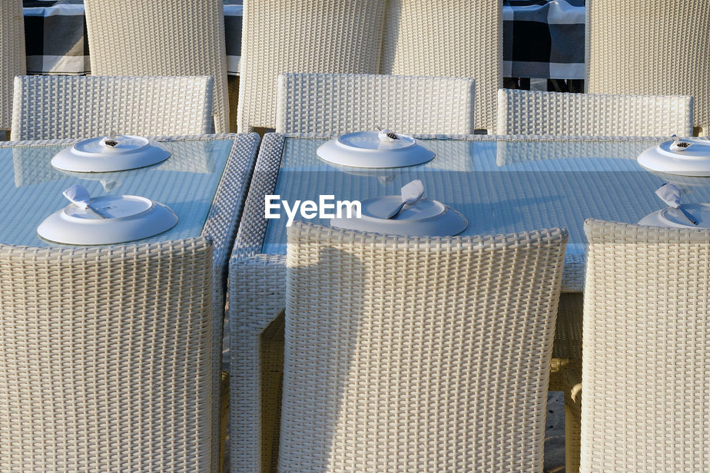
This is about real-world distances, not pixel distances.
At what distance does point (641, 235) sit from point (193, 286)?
65 cm

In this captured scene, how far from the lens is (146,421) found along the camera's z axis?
63.0 inches

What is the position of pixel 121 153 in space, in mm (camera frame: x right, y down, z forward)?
(-491, -174, 2296)

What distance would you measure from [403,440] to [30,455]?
0.55 metres

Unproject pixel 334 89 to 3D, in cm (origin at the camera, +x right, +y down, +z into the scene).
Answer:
(-5, -38, 282)

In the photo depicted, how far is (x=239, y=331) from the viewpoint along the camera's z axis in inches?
70.2

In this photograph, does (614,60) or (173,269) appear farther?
(614,60)

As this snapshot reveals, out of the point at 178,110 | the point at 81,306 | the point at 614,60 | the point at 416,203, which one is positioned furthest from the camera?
the point at 614,60

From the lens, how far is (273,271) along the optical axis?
68.8 inches

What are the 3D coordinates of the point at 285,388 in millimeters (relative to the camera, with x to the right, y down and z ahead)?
(-106, 232, 1661)

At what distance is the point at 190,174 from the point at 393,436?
0.84 metres

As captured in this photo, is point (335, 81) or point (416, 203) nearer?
point (416, 203)

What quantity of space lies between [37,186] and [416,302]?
3.14 ft

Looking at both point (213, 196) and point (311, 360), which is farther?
point (213, 196)

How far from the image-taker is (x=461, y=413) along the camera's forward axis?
164cm

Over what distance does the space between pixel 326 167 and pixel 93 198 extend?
0.52 metres

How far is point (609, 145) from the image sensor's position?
2.47 meters

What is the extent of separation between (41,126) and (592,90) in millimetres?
1825

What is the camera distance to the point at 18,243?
182cm

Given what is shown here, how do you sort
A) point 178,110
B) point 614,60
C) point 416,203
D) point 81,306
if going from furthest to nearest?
point 614,60 → point 178,110 → point 416,203 → point 81,306

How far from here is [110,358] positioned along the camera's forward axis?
61.5 inches

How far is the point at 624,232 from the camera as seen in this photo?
1545 mm

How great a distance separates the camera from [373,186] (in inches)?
84.3
